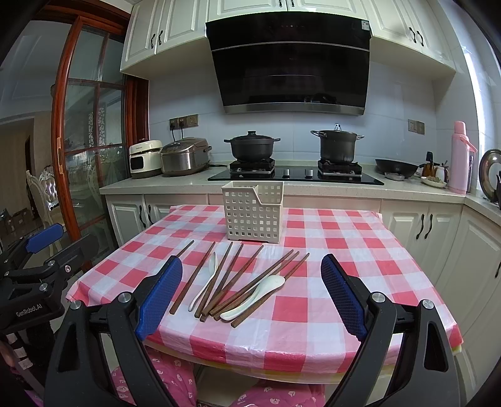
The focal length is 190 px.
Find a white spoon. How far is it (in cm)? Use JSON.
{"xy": [270, 283], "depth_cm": 32.3}
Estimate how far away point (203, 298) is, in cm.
31.0
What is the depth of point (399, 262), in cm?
34.9
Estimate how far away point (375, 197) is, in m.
0.652
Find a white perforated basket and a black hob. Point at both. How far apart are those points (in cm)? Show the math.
White perforated basket: pixel (253, 204), depth: about 46.8 cm
Black hob: pixel (281, 175), depth: about 86.6 cm
Offset across the image: about 18.8 cm
Depth offset = 86.6 - 46.8 = 39.8 cm
Straight-line distance = sqrt(offset across the image^2 + depth offset^2) = sqrt(18.8^2 + 39.8^2) = 44.0 cm
